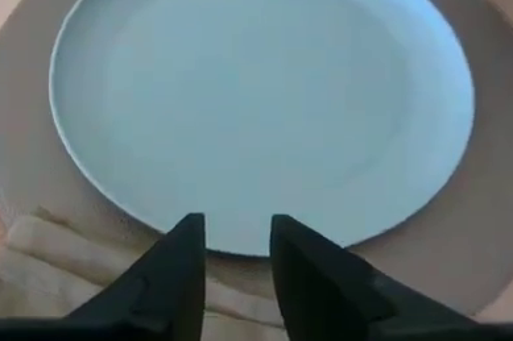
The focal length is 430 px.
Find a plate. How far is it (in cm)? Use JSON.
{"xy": [263, 91], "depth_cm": 28.3}
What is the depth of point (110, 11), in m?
0.318
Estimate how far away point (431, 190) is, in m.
0.236
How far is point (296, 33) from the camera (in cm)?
31.1
